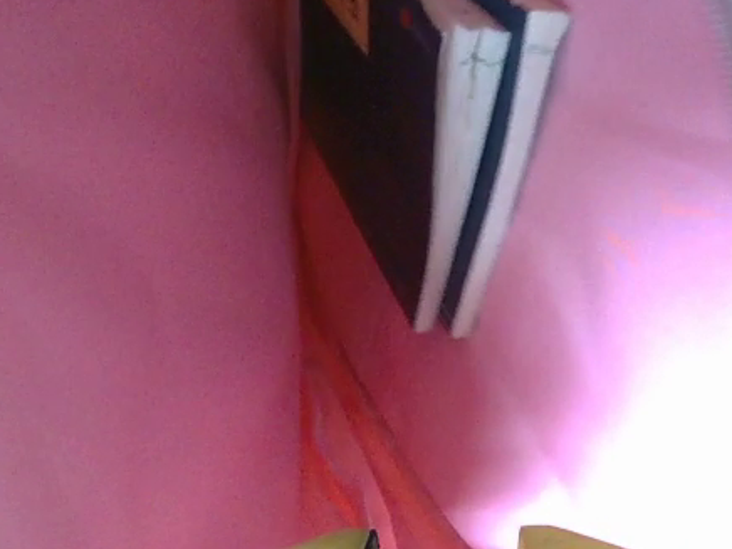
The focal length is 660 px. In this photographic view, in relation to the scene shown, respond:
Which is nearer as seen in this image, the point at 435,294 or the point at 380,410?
the point at 435,294

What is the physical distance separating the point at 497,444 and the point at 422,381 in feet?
0.11

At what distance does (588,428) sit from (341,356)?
101mm

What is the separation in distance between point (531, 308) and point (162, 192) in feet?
0.33

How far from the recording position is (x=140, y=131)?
17.2 centimetres

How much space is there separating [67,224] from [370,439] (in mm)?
116

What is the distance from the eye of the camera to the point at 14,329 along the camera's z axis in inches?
6.19

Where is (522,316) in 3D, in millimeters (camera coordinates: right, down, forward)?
(41, 11, 167)

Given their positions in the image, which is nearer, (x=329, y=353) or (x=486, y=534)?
(x=486, y=534)

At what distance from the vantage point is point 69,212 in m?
0.16

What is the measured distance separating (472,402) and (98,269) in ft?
0.35

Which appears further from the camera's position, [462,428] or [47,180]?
[462,428]

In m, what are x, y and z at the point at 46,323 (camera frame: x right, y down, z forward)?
(-0.075, 0.012, 0.161)

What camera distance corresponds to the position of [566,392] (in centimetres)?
16.1

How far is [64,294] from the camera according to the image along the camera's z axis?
16.3 cm

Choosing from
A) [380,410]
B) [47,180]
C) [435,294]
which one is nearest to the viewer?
[47,180]

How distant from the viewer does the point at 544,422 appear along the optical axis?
0.17 metres

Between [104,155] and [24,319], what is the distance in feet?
0.14

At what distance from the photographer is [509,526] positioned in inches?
7.44

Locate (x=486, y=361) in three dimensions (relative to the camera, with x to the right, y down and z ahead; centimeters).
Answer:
(3.4, 2.5, 18.4)

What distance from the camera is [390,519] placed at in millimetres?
215

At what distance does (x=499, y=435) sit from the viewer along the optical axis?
185 mm

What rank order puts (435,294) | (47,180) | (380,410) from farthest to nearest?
(380,410), (435,294), (47,180)
